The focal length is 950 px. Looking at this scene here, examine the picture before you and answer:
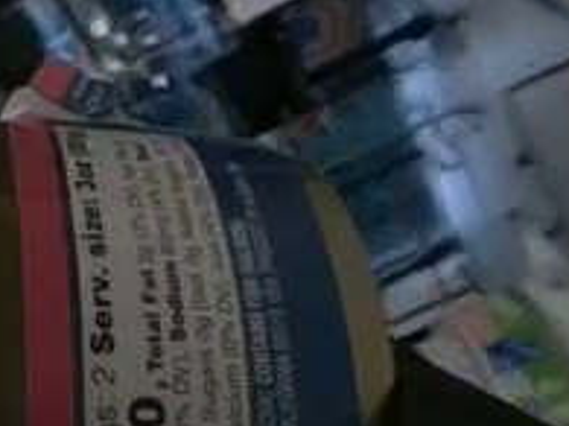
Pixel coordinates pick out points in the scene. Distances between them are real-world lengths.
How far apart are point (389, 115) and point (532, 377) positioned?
4.714m

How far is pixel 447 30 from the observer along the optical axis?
4.524m

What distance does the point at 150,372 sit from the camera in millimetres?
90

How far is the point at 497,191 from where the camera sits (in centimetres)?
487.7

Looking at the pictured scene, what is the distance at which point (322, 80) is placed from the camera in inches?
182.72

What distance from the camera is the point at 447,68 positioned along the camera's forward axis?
4748 millimetres

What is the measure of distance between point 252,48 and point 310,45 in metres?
0.572

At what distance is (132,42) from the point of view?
4.335 metres

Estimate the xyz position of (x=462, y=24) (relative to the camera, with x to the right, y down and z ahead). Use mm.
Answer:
(718, -797, 4270)

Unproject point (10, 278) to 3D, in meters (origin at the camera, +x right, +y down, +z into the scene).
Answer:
(-0.027, 0.006, 0.090)

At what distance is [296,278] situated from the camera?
0.103 meters

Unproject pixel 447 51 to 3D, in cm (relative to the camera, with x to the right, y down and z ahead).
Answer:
(71.9, -74.9, 465.2)

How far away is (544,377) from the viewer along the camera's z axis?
1.161ft

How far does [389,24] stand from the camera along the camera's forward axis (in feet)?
15.624
